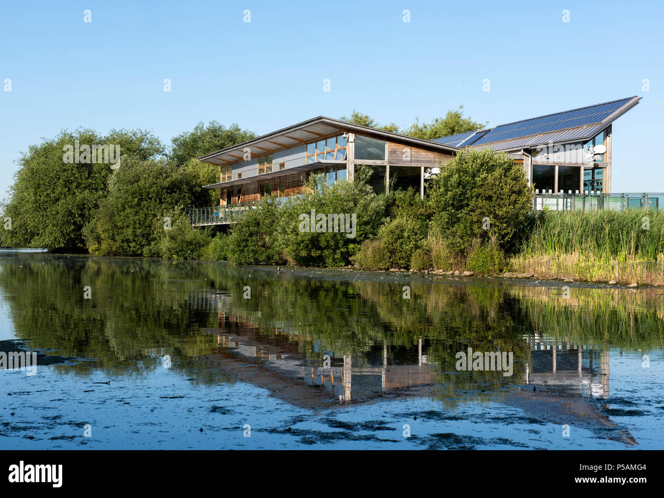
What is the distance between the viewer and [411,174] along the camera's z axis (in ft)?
135

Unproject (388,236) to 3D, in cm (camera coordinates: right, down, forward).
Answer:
(269, -58, 3030)

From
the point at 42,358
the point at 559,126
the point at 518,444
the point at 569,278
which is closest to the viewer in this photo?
the point at 518,444

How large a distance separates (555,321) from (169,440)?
369 inches

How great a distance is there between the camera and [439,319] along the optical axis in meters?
12.5

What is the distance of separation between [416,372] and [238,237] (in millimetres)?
33394

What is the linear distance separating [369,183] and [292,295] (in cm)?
2252

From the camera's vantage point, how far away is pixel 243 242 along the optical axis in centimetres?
4015

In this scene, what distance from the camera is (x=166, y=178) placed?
189 ft

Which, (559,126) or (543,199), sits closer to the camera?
(543,199)

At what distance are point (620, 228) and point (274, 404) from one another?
72.3 ft

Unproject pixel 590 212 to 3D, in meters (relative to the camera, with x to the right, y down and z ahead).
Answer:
(10.41, -1.46, 25.92)

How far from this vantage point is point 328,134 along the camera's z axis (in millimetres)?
41905

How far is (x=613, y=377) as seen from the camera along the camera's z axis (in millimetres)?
7504

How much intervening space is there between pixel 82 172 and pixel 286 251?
38072 mm

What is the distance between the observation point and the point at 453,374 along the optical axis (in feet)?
24.5

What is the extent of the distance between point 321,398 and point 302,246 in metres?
28.0

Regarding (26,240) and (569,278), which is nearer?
(569,278)

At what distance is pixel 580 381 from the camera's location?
720 cm

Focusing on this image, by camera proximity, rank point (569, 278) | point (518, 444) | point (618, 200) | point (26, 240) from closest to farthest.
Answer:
point (518, 444), point (569, 278), point (618, 200), point (26, 240)

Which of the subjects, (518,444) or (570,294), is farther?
(570,294)

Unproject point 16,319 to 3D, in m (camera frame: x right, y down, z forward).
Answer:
(-6.11, 1.37, 12.37)

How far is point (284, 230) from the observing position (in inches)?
1426
